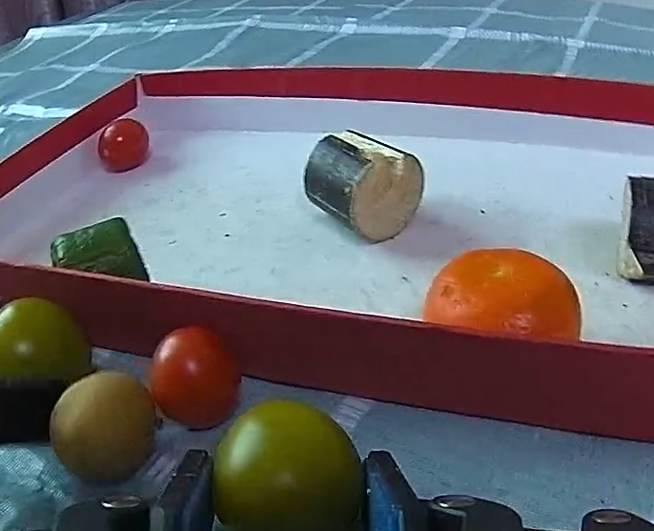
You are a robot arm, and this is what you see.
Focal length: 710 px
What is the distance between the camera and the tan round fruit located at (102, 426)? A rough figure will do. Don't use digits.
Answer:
Seventeen centimetres.
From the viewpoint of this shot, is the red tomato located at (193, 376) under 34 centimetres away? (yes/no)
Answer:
Yes.
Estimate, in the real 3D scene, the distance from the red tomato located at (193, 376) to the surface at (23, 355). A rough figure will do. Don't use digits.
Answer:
Six centimetres.
